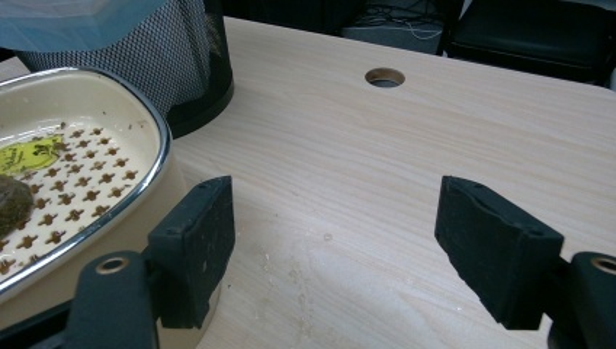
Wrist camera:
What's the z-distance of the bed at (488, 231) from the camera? I don't see a bed.
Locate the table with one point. (377, 159)
